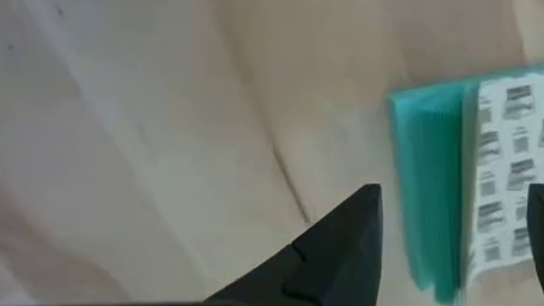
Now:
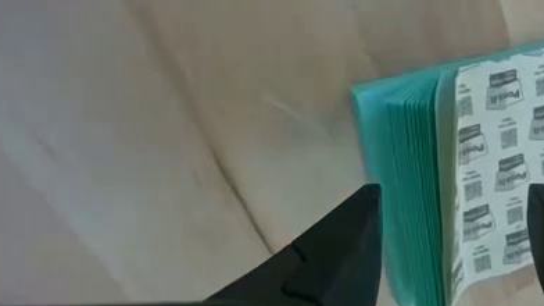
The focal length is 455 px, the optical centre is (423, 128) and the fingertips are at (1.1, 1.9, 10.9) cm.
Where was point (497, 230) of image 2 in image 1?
[507, 224]
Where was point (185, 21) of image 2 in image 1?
[258, 35]
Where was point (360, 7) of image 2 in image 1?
[401, 28]
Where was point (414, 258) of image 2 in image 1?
[435, 244]
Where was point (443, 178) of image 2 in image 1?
[465, 176]
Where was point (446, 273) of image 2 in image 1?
[462, 258]
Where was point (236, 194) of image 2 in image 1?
[288, 181]
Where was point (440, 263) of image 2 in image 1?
[458, 249]
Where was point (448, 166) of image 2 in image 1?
[470, 166]
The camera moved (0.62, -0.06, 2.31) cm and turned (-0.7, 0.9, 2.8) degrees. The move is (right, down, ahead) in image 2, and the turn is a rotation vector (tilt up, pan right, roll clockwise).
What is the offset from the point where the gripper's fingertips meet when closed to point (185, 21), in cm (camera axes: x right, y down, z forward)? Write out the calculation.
Same point in image 1: (258, 35)
Lens distortion: small
With the camera's turn undone = (258, 35) rotated by (0.7, -0.9, -2.8) degrees = (245, 37)
Disparity in x = 245 − 185 = 60 px
Pixels from centre = 245 − 423 = -178 px
Depth = (focal length × move right − pixels from centre × move ahead) ÷ disparity = (455 × 0.62 − (-178) × 2.31) ÷ 60 = (282.1 − (-411.18)) ÷ 60 = 693.28 ÷ 60 = 11.6 cm
Right of the camera = (x − centre x) × depth ÷ focal length = (185 − 423) × 11.6 ÷ 455 = -6.1 cm
Down from the camera = (y − centre y) × depth ÷ focal length = (21 − 128) × 11.6 ÷ 455 = -2.7 cm
Offset = (right, down, depth) − fingertips = (-6.1, -2.7, 11.6) − (1.1, 1.9, 10.9) = (-7.2, -4.6, 0.7) cm
If I closed now, would that point be between the fingertips? no
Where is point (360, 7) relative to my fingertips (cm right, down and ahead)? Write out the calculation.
Same point in image 1: (401, 28)
Lens distortion: small
With the camera's turn undone = (401, 28) rotated by (0.7, -0.9, -2.8) degrees = (389, 23)
Disparity in x = 389 − 360 = 29 px
Pixels from centre = 389 − 423 = -34 px
Depth = (focal length × move right − pixels from centre × move ahead) ÷ disparity = (455 × 0.62 − (-34) × 2.31) ÷ 29 = (282.1 − (-78.54)) ÷ 29 = 360.64 ÷ 29 = 12.4 cm
Right of the camera = (x − centre x) × depth ÷ focal length = (360 − 423) × 12.4 ÷ 455 = -1.7 cm
Down from the camera = (y − centre y) × depth ÷ focal length = (7 − 128) × 12.4 ÷ 455 = -3.3 cm
Offset = (right, down, depth) − fingertips = (-1.7, -3.3, 12.4) − (1.1, 1.9, 10.9) = (-2.8, -5.2, 1.5) cm
If I closed now, would that point be between the fingertips? no
